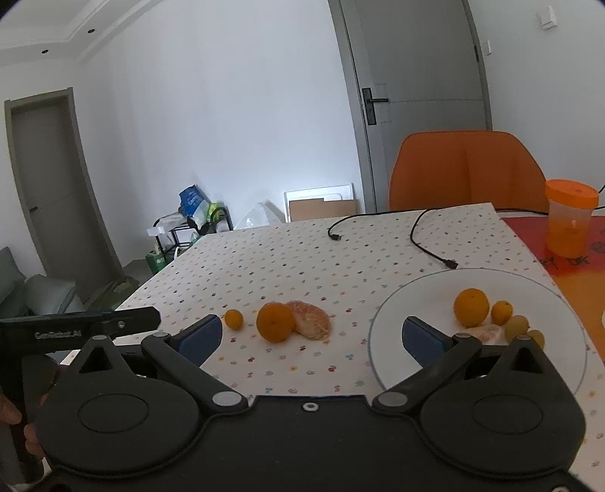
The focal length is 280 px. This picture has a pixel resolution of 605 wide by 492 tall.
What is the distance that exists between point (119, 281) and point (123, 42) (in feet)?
7.614

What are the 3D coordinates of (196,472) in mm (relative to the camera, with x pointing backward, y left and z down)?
(-34, 19, 38)

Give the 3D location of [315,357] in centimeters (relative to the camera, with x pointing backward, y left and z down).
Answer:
(-27.6, -0.4, 11.0)

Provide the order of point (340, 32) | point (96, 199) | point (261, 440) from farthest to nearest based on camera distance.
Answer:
1. point (96, 199)
2. point (340, 32)
3. point (261, 440)

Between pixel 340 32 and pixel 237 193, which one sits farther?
pixel 237 193

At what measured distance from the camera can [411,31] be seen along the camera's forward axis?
1263 mm

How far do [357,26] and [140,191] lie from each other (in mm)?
2189

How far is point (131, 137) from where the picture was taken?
195.7 centimetres

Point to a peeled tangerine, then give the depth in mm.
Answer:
(311, 320), 311 mm

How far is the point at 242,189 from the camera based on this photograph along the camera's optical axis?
6.550 ft

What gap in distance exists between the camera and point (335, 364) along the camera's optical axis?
262mm

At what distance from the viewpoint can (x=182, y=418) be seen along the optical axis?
0.151 feet

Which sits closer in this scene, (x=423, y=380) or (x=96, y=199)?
(x=423, y=380)

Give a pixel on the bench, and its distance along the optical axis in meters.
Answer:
(287,257), 0.500 meters

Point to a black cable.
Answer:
(423, 248)

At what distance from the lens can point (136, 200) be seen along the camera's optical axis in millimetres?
2235

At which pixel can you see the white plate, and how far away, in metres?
(416, 299), 0.284 metres

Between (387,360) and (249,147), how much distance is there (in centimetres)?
188.0

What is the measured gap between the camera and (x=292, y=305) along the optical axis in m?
0.338

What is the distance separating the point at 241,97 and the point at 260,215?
2.749ft

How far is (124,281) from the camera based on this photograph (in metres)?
2.366
